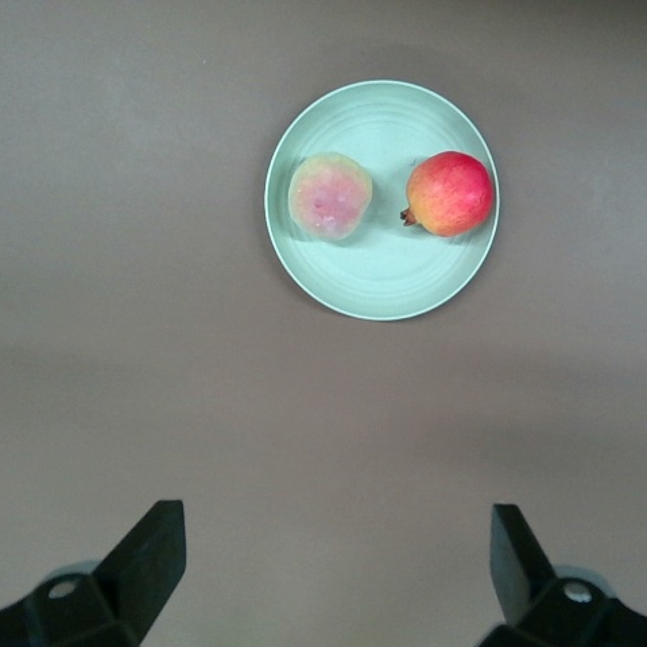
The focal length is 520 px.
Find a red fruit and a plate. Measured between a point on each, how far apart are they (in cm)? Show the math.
Red fruit: at (449, 188), depth ~ 45.5 cm
Plate: at (390, 272), depth ~ 53.5 cm
Difference in the image plane ~ 8.3 cm
Depth difference = 53.5 - 45.5 = 8.0 cm
Total distance = sqrt(difference in the image plane**2 + depth difference**2) = sqrt(8.3**2 + 8.0**2) = 11.5 cm
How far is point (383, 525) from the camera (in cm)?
59.5
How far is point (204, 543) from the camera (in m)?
0.59
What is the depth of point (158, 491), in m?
0.58
